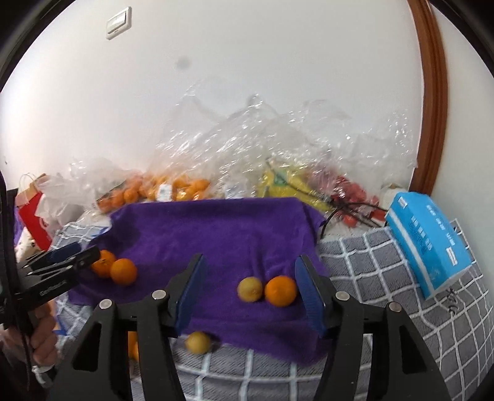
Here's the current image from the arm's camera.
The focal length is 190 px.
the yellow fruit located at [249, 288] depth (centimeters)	19
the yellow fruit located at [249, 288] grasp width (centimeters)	3
